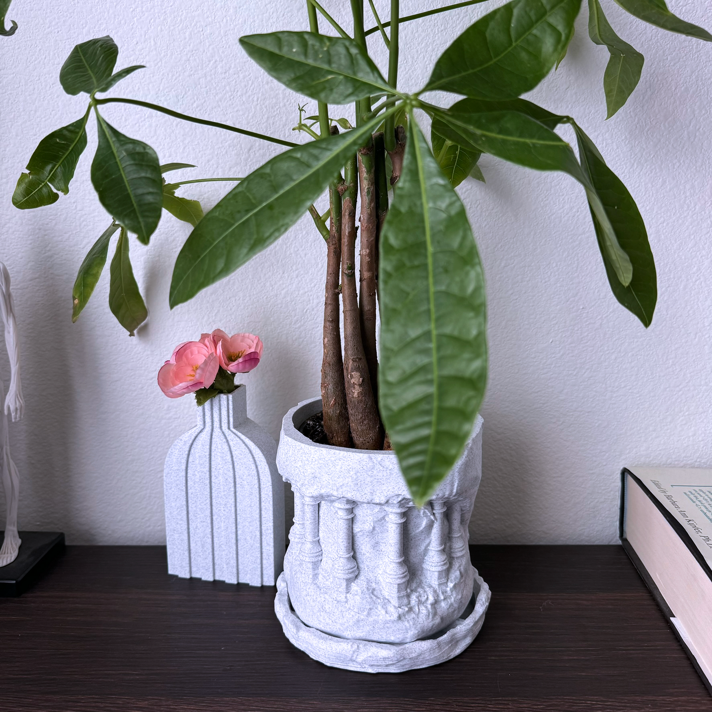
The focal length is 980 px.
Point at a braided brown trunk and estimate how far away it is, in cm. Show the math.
Position in the image: (352, 330)
Edge pixels: (347, 164), (364, 448)
Size in the image = √((364 − 347)² + (448 − 164)²) = 285 px
Physical size ≈ 18.8 cm
Depth = focal length × physical size / size in the image = 980 × 18.8 / 285 = 64.6 cm
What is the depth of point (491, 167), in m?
0.752
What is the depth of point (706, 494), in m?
0.734
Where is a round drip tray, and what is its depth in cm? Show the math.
Position in the image: (383, 651)
Edge pixels: (291, 640), (475, 636)
Size in the image = √((475 − 291)² + (640 − 636)²) = 184 px
Physical size ≈ 12.0 cm
Depth = focal length × physical size / size in the image = 980 × 12.0 / 184 = 63.9 cm
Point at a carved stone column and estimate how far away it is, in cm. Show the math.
Position in the image: (396, 556)
Edge pixels: (394, 503), (396, 605)
Size in the image = √((396 − 394)² + (605 − 503)²) = 102 px
Physical size ≈ 6.6 cm
Depth = focal length × physical size / size in the image = 980 × 6.6 / 102 = 63.4 cm
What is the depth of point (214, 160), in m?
0.755
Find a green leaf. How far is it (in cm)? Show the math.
Position in the image: (429, 321)
Edge pixels: (412, 119), (429, 494)
Size in the image = √((429 − 412)² + (494 − 119)²) = 375 px
Physical size ≈ 17.8 cm
Depth = focal length × physical size / size in the image = 980 × 17.8 / 375 = 46.5 cm
